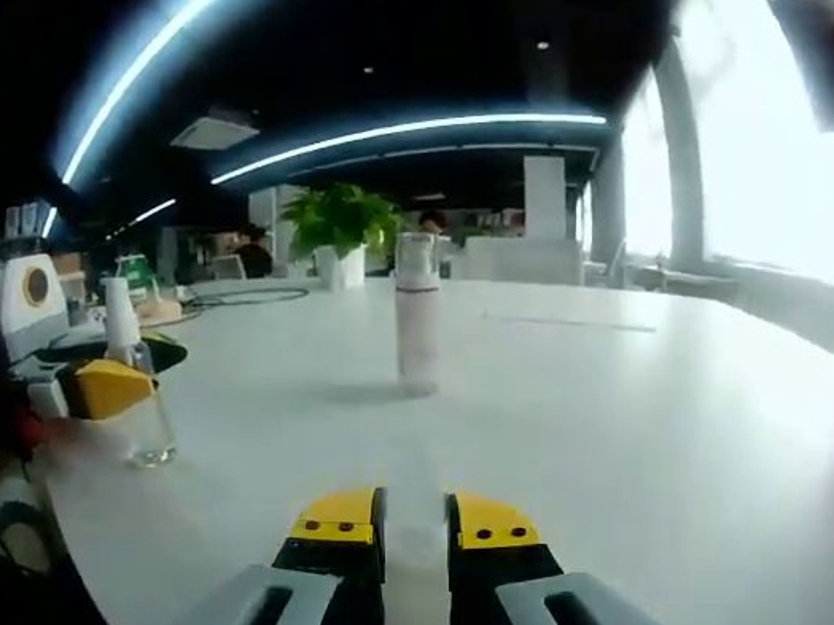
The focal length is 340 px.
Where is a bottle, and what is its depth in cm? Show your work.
Pixel: (419, 282)
Opposite edges: (417, 232), (417, 395)
Size in pixels = 395 - 232 = 163 px
Actual size ≈ 12.2 cm
Depth = focal length * actual size / size in pixels = 340 * 12.2 / 163 = 25.4 cm
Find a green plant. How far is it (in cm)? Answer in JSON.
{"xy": [341, 218], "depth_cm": 85.4}
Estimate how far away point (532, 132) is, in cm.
395.9
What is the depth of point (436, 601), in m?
0.087
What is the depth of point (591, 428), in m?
0.200
